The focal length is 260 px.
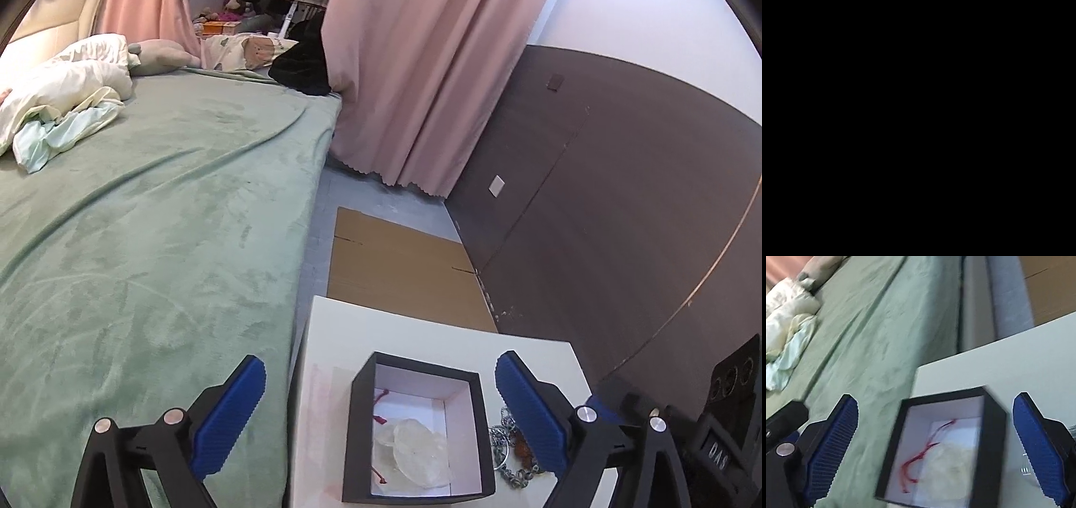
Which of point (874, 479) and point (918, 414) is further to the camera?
point (874, 479)

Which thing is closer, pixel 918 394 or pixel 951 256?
pixel 918 394

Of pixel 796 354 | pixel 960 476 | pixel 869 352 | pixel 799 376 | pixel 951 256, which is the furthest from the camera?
pixel 796 354

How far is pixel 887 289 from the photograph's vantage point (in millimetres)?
710

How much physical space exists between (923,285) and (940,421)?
38.6 centimetres

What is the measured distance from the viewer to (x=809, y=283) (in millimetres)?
1522

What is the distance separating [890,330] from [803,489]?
50.2 centimetres

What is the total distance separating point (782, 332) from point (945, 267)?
763 mm

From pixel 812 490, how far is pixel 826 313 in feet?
3.629

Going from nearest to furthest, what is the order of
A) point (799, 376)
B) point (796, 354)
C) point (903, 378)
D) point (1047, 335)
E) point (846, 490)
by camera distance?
1. point (1047, 335)
2. point (846, 490)
3. point (903, 378)
4. point (799, 376)
5. point (796, 354)

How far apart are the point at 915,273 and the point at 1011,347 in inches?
17.47

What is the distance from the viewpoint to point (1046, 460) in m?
0.083

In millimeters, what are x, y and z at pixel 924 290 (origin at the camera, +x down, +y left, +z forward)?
(-209, -7, 572)

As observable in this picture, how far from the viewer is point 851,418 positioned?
0.114m

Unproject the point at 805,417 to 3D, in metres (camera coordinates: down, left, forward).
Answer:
(0.029, 0.083, 0.176)

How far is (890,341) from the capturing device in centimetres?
52.6

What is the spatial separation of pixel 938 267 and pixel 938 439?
0.498 metres

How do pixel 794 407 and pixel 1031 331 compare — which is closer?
pixel 794 407

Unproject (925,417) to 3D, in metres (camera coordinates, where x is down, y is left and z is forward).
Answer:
(0.043, -0.005, 0.312)

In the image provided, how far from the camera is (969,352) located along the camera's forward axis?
354mm

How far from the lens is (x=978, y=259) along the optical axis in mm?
984

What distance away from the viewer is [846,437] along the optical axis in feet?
0.356

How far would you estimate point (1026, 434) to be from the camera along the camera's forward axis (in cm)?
10.3
